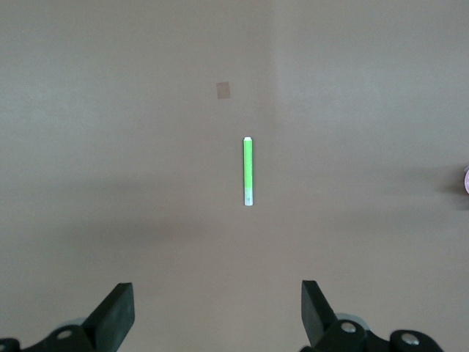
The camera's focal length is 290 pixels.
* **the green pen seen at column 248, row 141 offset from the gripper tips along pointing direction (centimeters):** 38.5
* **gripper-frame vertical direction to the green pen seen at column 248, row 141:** up
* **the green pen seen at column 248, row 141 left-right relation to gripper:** right
